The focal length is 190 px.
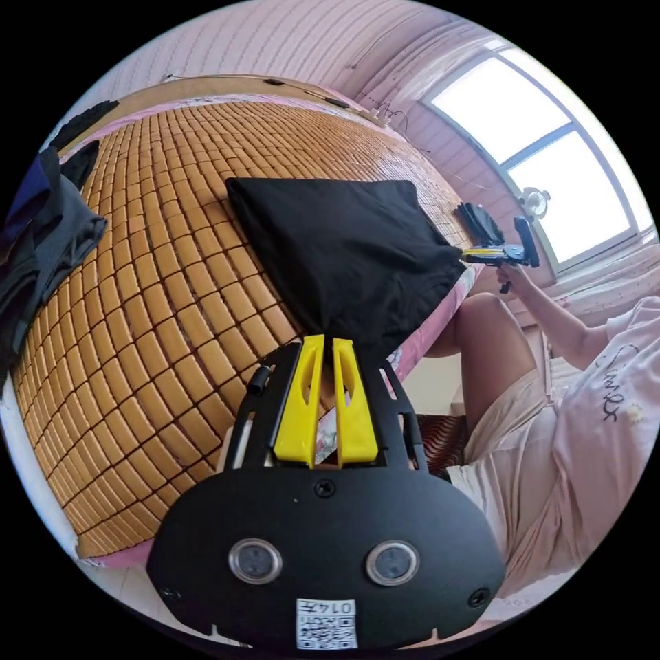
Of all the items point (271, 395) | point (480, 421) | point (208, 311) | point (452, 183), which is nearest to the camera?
point (271, 395)

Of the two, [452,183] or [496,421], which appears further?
[452,183]

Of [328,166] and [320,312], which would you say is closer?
[320,312]

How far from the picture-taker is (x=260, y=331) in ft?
0.645

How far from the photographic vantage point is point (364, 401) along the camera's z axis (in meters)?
0.081

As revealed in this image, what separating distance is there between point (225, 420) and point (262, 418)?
0.412ft

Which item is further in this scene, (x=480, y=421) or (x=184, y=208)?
(x=480, y=421)

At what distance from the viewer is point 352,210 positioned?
0.307 m

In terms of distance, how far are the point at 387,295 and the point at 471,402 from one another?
0.350 meters

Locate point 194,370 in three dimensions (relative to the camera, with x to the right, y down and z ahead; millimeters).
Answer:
(-133, 33, 157)

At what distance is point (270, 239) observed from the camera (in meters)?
0.218

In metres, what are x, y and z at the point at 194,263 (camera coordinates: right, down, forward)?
(-0.155, -0.082, 0.176)

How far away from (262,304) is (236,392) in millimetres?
97

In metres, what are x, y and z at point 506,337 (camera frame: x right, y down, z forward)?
(0.430, 0.002, 0.369)

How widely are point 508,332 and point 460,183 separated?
1.724 m

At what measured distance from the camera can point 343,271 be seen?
0.261 meters

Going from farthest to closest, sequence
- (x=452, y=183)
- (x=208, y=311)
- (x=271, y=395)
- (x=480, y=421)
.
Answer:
(x=452, y=183)
(x=480, y=421)
(x=208, y=311)
(x=271, y=395)

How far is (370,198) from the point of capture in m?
0.346

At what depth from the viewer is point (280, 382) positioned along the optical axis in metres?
0.087

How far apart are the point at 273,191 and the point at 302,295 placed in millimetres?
177

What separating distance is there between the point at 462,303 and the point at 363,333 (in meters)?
0.453

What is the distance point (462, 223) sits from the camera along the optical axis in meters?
0.700

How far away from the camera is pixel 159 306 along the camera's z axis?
0.150m
